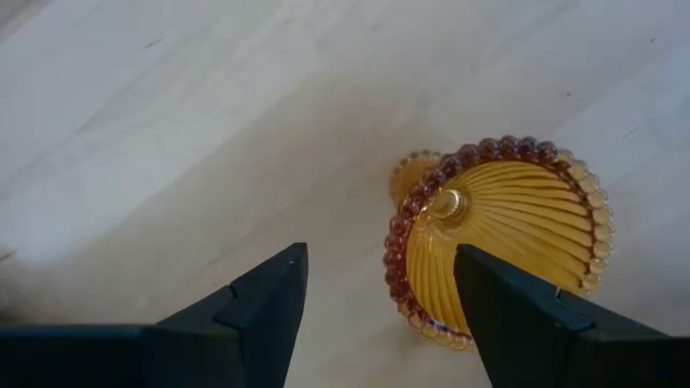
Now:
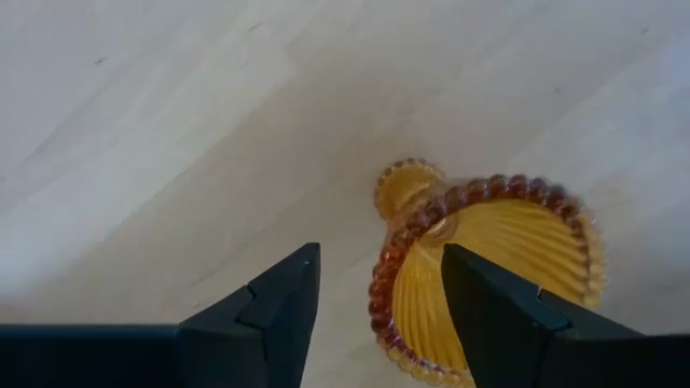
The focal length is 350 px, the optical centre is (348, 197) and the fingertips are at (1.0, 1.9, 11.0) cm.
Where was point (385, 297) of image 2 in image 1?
[400, 266]
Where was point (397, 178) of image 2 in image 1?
[412, 168]
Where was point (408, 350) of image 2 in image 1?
[429, 317]
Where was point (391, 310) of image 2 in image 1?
[408, 280]
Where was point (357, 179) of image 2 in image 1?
[373, 168]
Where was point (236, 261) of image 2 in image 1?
[250, 244]
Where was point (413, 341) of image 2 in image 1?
[434, 309]
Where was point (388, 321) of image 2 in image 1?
[406, 290]
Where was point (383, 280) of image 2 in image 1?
[394, 249]
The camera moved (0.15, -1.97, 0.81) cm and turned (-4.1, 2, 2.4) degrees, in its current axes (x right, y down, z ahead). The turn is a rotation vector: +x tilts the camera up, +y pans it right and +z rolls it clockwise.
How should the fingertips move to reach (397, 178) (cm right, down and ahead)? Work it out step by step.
Match in image 1: (412, 168)
Lens distortion: small
Without the rotation = (412, 168) rotated by (4.1, -2, -2.4) degrees = (398, 140)
Disparity in y = 140 - 178 = -38 px
Pixels from centre = 140 - 197 = -57 px
Depth = (focal length * move down - pixels from centre * move ahead) / disparity = (350 * (-1.97) - (-57) * 0.81) / (-38) = (-689.5 - (-46.17)) / (-38) = -643.33 / (-38) = 16.9 cm
Right of the camera = (x - centre x) * depth / focal length = (397 - 348) * 16.9 / 350 = 2.4 cm
Down from the camera = (y - centre y) * depth / focal length = (178 - 197) * 16.9 / 350 = -0.9 cm
From the fingertips = (right, down, depth) - fingertips = (2.4, -0.9, 16.9) - (1.0, 1.9, 11.0) = (1.4, -2.8, 5.9) cm
Is that point where the fingertips would close? no
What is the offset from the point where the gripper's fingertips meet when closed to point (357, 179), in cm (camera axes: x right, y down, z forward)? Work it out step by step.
Match in image 1: (373, 168)
Lens distortion: small
Without the rotation = (373, 168) rotated by (4.1, -2, -2.4) degrees = (359, 142)
Disparity in y = 142 - 179 = -37 px
Pixels from centre = 142 - 197 = -55 px
Depth = (focal length * move down - pixels from centre * move ahead) / disparity = (350 * (-1.97) - (-55) * 0.81) / (-37) = (-689.5 - (-44.55)) / (-37) = -644.95 / (-37) = 17.4 cm
Right of the camera = (x - centre x) * depth / focal length = (357 - 348) * 17.4 / 350 = 0.4 cm
Down from the camera = (y - centre y) * depth / focal length = (179 - 197) * 17.4 / 350 = -0.9 cm
From the fingertips = (right, down, depth) - fingertips = (0.4, -0.9, 17.4) - (1.0, 1.9, 11.0) = (-0.6, -2.8, 6.4) cm
Is that point where the fingertips would close? no
